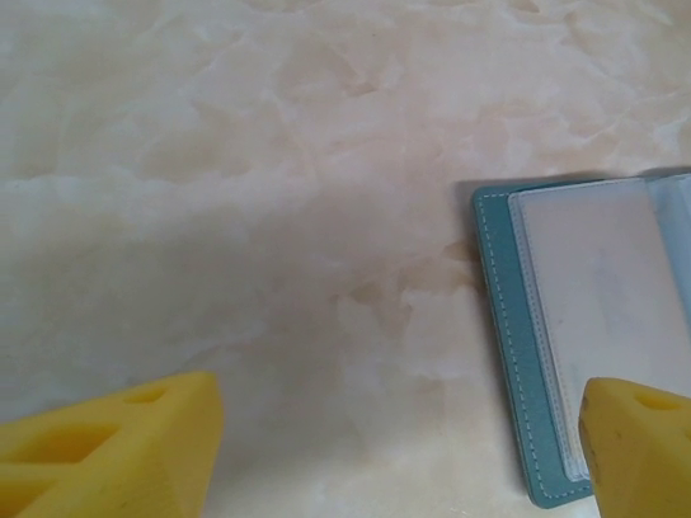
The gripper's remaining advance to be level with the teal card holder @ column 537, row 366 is 5.6 cm.
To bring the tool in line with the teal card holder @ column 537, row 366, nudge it right.
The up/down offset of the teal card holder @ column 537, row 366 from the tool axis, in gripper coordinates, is 4.3 cm down.
